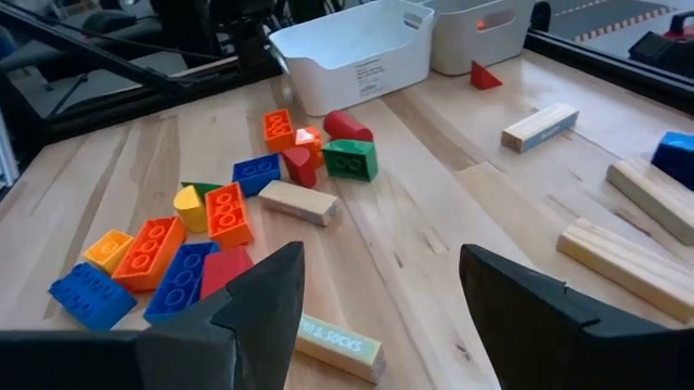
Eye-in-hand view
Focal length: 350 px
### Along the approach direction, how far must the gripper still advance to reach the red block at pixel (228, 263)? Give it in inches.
~4.7 inches

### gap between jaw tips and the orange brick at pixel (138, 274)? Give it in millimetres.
~234 millimetres

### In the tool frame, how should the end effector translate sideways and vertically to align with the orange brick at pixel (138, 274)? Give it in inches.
6.8 inches to the left; 3.6 inches down

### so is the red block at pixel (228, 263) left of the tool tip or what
yes

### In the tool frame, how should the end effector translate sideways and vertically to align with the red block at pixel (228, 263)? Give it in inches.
3.8 inches to the left; 2.9 inches down

